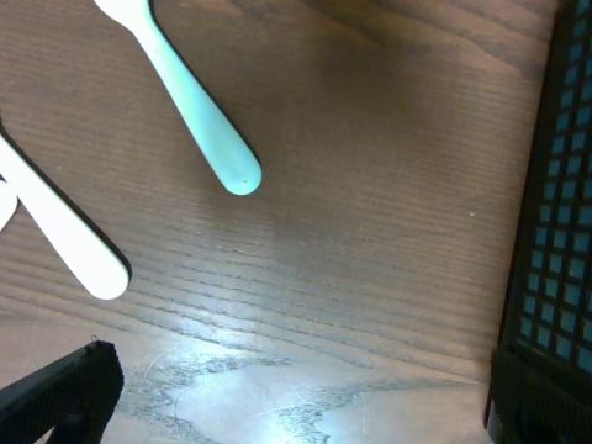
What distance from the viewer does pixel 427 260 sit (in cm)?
23.0

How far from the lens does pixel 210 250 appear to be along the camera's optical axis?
22.2 cm

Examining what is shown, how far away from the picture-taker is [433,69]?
0.225 m

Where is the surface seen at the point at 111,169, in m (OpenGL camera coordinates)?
(-0.099, 0.028, -0.216)

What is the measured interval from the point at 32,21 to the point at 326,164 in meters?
0.172

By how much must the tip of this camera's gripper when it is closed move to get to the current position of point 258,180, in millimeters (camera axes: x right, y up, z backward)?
(-21, 56, -121)

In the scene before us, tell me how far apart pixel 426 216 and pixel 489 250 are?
4.4 cm

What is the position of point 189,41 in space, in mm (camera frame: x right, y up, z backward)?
(-57, 97, -215)

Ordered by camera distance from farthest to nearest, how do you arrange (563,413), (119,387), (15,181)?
(15,181), (119,387), (563,413)

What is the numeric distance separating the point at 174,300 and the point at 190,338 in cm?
2.3

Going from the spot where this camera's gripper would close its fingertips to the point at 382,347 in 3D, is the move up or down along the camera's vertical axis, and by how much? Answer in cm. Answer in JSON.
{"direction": "down", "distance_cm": 3.9}

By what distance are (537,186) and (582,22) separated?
88mm

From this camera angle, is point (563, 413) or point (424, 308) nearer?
point (563, 413)

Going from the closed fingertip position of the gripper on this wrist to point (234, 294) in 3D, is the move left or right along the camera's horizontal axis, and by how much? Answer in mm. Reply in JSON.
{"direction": "left", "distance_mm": 34}

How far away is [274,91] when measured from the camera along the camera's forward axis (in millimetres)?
220

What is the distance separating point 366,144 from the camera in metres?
0.225

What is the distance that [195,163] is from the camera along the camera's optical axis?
0.718 feet

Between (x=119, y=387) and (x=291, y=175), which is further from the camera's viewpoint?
(x=291, y=175)

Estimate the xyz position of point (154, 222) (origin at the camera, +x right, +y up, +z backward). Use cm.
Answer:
(-7.7, 0.0, -21.9)

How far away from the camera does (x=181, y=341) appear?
0.223m

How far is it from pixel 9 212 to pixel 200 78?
0.404ft

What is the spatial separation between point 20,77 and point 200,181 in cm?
10.8

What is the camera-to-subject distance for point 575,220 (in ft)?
0.607

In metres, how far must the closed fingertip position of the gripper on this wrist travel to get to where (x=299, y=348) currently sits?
0.138

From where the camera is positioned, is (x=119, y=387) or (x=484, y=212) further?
(x=484, y=212)

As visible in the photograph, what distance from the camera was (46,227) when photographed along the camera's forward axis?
0.697 feet

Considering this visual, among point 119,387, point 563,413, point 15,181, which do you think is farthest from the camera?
point 15,181
